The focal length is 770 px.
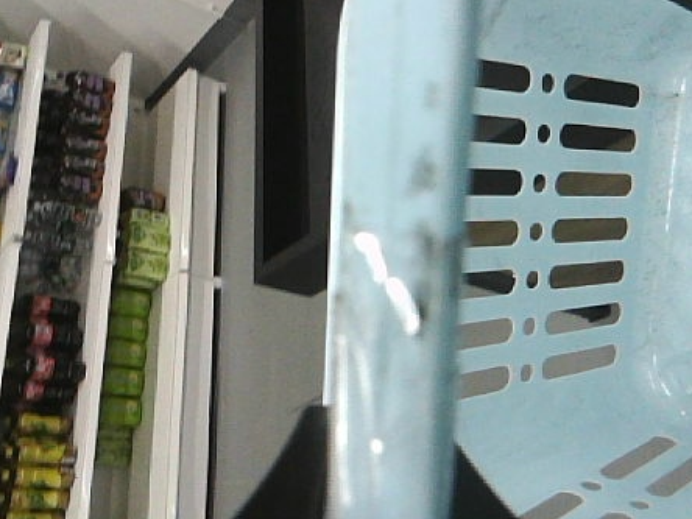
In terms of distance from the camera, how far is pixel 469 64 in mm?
81

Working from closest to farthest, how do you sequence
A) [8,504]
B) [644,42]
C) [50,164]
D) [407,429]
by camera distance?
[407,429] < [644,42] < [8,504] < [50,164]

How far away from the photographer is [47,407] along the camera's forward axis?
2541 mm

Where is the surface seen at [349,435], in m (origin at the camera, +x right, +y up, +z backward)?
(0.000, -0.018, -0.078)

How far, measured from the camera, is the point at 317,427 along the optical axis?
0.105 metres

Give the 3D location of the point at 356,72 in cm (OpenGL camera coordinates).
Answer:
(0.1, 2.0, -8.3)

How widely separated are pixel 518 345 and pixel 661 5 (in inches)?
4.85

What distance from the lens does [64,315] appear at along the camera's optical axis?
2674 millimetres

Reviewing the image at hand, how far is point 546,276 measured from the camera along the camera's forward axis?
10.90 inches

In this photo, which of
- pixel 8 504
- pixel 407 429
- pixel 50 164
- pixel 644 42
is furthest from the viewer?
pixel 50 164

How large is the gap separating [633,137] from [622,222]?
0.106ft

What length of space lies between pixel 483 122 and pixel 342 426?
0.228 metres

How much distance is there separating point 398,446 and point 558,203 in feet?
0.707

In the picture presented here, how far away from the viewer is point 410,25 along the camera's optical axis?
80mm

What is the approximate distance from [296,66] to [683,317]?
1060mm

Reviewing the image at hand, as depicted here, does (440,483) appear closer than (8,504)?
Yes

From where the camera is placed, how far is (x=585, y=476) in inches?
10.63

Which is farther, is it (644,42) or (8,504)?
(8,504)

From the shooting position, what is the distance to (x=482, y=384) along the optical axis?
0.265m

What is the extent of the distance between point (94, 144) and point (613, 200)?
2796 mm

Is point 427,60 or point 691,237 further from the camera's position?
point 691,237

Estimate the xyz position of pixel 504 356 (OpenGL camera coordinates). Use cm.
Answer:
(5.5, -3.4, -26.9)

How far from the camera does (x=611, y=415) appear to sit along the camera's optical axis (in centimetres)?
29.2
